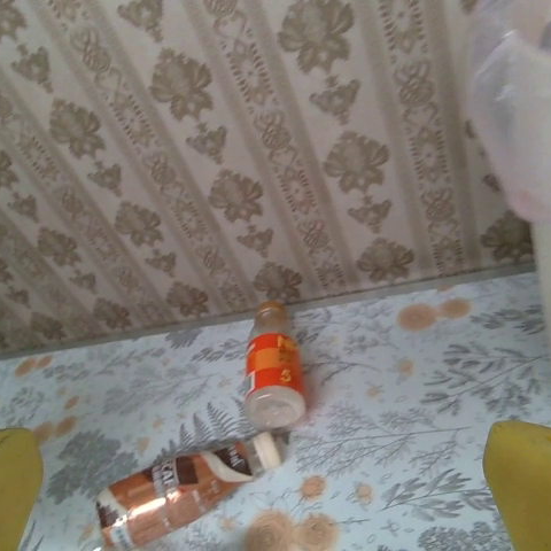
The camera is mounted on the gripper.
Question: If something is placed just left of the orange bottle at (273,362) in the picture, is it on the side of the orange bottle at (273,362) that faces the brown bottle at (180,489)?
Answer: yes

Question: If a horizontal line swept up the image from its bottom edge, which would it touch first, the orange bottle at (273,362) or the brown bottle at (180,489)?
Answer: the brown bottle

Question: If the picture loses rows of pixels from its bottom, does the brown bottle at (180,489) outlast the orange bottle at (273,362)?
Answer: no

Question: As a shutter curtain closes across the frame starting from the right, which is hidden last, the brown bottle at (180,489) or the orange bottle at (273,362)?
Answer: the brown bottle

